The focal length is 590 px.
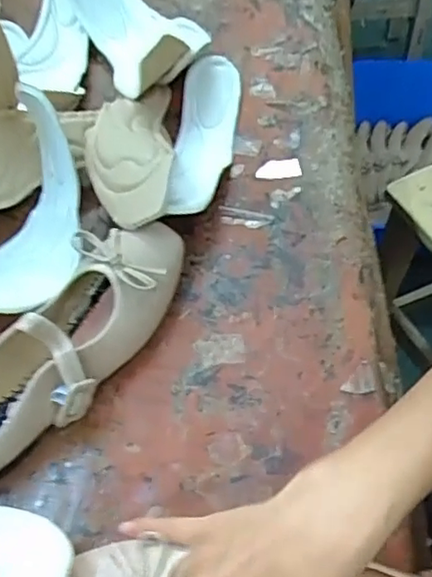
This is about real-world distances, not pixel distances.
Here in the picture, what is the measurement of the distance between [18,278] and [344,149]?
31.5 centimetres

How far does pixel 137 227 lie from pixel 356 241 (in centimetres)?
18.5

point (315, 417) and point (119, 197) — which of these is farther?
point (119, 197)

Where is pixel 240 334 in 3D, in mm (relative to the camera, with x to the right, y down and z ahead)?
(19, 38, 469)

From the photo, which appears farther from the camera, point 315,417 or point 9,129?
point 9,129

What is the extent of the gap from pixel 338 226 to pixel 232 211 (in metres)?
0.093

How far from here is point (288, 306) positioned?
0.483 m

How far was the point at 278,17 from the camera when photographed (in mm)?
707

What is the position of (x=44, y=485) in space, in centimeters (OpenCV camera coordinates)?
(-12.2, 14.0, 40.0)

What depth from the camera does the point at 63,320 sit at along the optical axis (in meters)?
0.475

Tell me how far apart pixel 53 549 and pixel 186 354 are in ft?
0.589

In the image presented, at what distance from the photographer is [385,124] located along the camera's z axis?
1508 millimetres

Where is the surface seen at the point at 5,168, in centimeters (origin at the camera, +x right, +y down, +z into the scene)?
(-17.9, -9.6, 52.7)

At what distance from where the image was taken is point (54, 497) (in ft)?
1.292

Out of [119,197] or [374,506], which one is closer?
[374,506]

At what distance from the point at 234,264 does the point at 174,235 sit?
59 mm

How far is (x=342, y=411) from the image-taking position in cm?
42.2

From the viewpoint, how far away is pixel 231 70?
63.2cm

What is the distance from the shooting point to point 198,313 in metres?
0.482

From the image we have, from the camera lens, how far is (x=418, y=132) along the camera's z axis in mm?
1475

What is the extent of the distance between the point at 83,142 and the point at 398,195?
1.465 feet

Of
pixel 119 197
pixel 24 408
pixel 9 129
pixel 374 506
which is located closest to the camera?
pixel 374 506

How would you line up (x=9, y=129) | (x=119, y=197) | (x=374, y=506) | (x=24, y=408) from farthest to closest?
(x=9, y=129) > (x=119, y=197) > (x=24, y=408) > (x=374, y=506)
